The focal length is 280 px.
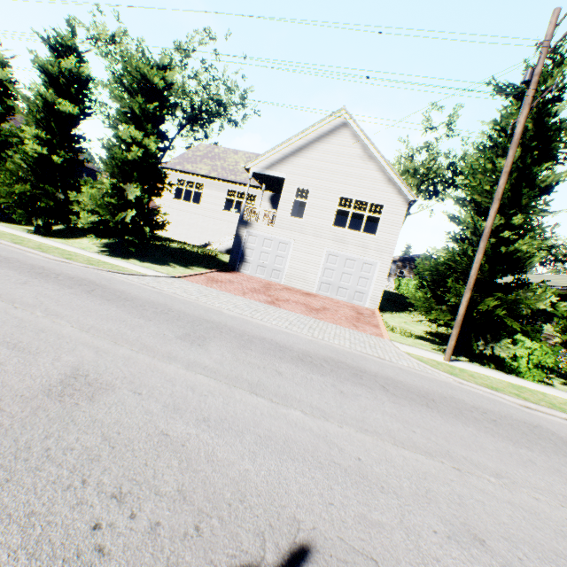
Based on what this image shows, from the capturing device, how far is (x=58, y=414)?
3.06 metres

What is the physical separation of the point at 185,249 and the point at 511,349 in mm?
18111

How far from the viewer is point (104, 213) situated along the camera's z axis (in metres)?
13.7

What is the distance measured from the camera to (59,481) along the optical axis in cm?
233

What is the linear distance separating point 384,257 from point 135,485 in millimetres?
16823

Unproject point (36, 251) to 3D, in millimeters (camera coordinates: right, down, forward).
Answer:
(-9594, -1257, 11023)

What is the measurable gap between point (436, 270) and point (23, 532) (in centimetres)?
1334

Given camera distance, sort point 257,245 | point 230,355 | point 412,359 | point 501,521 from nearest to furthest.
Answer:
point 501,521, point 230,355, point 412,359, point 257,245

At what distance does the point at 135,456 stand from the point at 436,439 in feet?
14.3

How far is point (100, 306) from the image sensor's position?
6812 mm

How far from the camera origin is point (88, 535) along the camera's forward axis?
2.00 meters

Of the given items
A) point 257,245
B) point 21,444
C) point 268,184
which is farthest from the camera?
point 268,184

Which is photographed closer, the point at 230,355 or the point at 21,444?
the point at 21,444

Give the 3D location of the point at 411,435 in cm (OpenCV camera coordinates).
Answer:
(203, 241, 449)

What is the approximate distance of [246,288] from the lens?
49.3 ft

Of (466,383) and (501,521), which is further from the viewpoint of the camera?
(466,383)

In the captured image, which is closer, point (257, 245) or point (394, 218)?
point (394, 218)

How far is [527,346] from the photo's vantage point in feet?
34.0

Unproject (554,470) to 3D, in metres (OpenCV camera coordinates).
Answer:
(4.33, 2.99, 4.53)

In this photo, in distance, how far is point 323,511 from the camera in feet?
8.81

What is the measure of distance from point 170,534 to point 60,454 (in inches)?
51.0

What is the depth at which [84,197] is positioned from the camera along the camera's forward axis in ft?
45.1

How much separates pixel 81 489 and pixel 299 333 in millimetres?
7027
